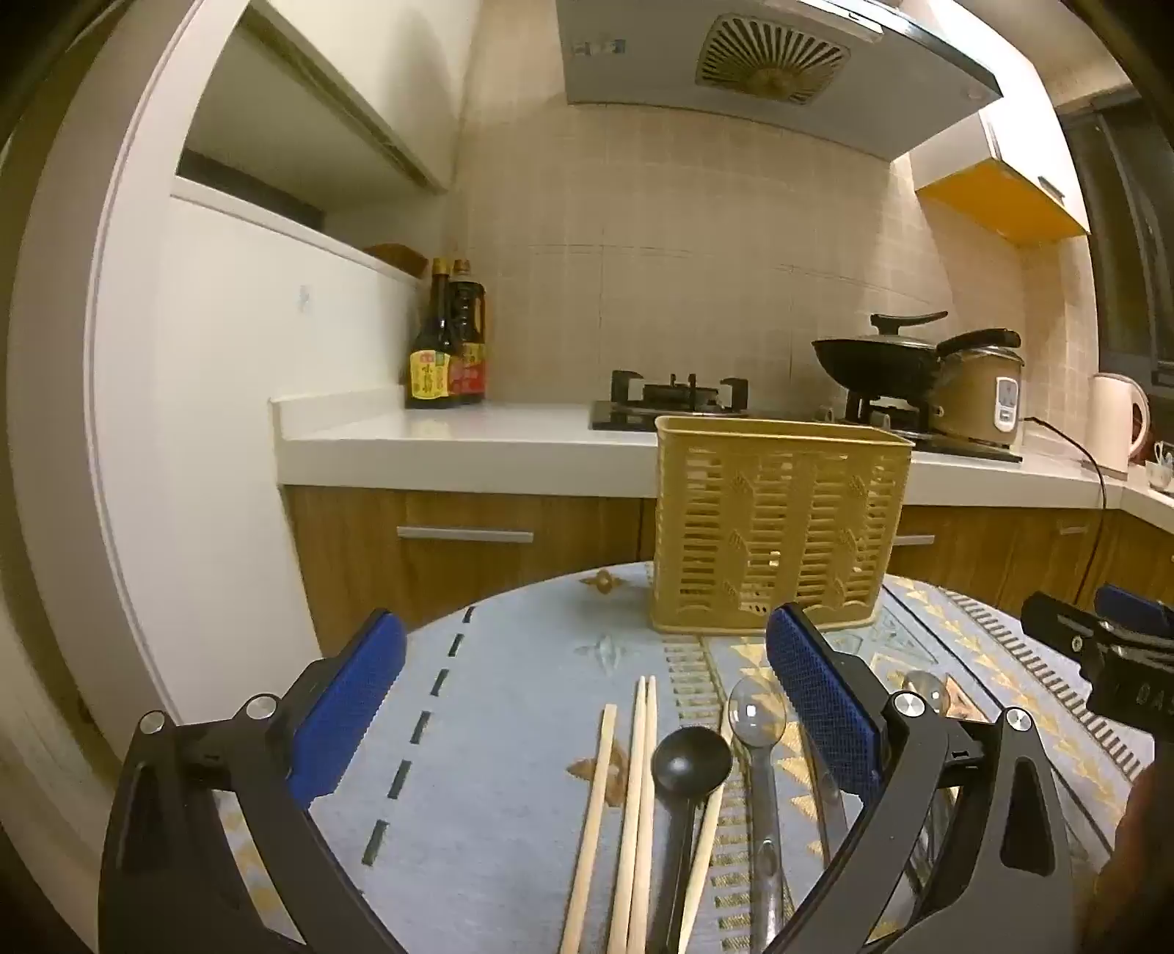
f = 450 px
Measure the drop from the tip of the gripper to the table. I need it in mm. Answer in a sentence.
The fingertips are 116 millimeters off the table.
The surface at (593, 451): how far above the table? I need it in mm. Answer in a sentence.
Measured up from the table, the surface at (593, 451) is at 104 millimeters.
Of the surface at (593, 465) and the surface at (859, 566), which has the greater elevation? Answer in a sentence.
Of the surface at (593, 465) and the surface at (859, 566), the surface at (593, 465) is higher.
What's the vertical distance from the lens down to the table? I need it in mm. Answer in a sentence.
The lens's height over the table is 185 millimeters.
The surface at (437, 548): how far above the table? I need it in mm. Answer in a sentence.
Relative to the table, the height of the surface at (437, 548) is 0 millimeters.
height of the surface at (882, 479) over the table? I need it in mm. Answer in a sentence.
Measured up from the table, the surface at (882, 479) is at 119 millimeters.
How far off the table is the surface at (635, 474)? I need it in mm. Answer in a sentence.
The surface at (635, 474) is 83 millimeters above the table.
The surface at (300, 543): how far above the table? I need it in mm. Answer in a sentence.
The surface at (300, 543) is 0 millimeters above the table.
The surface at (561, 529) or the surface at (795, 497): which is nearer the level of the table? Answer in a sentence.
Of the surface at (561, 529) and the surface at (795, 497), the surface at (561, 529) is lower.
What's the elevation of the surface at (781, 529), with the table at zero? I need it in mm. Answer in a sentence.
Measured up from the table, the surface at (781, 529) is at 82 millimeters.
